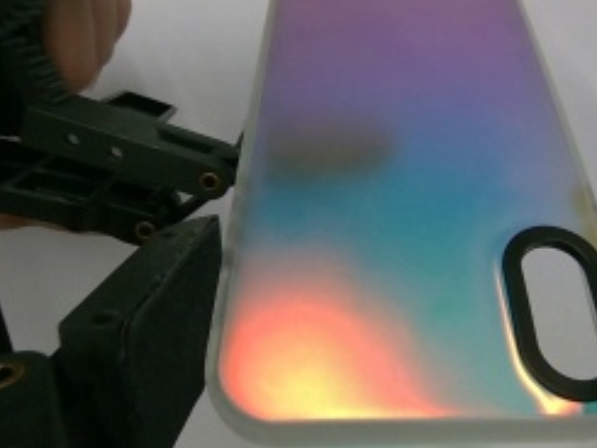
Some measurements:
| the case at (408, 166) z distance from camera | 10 cm |
| the spot at pixel (398, 54) camera depth | 13 cm |
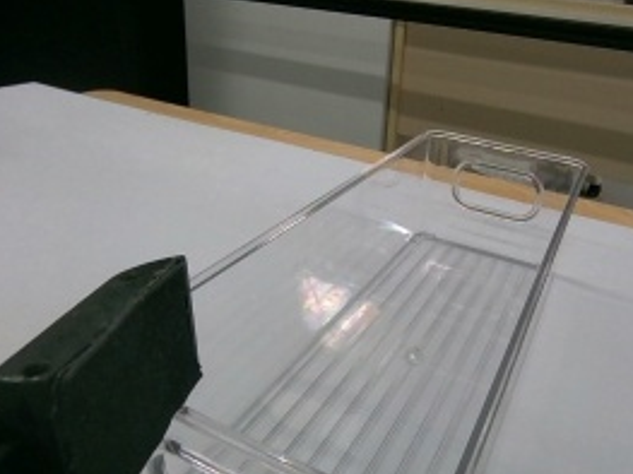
| the tray at (412, 306) z distance from camera | 28 cm |
| the spot at pixel (200, 78) camera depth | 189 cm |
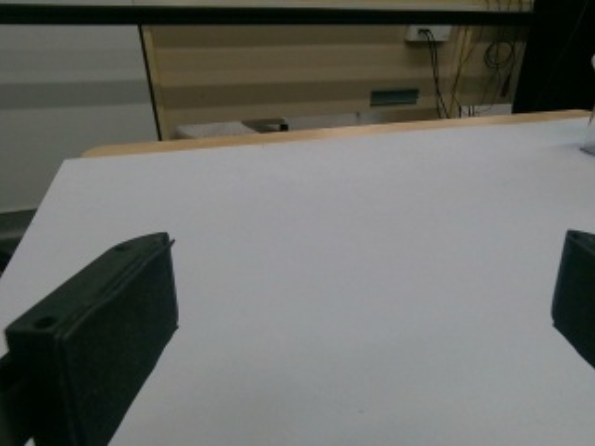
| the spot at pixel (41, 134) z distance from camera | 133 cm |
| the spot at pixel (92, 112) camera depth | 134 cm |
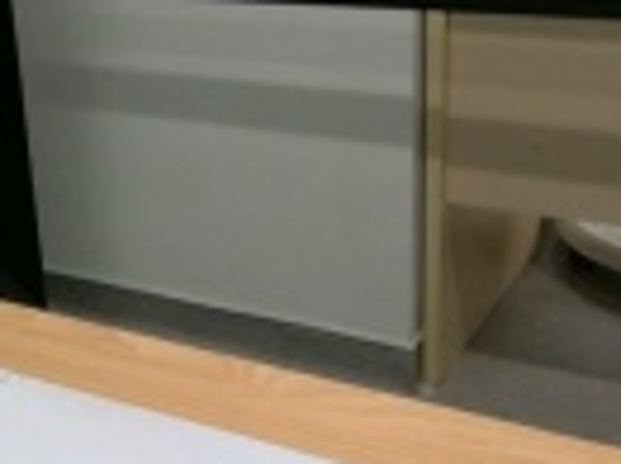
| the spot at pixel (40, 366) z distance from camera | 60 cm |
| the spot at pixel (400, 442) camera depth | 52 cm |
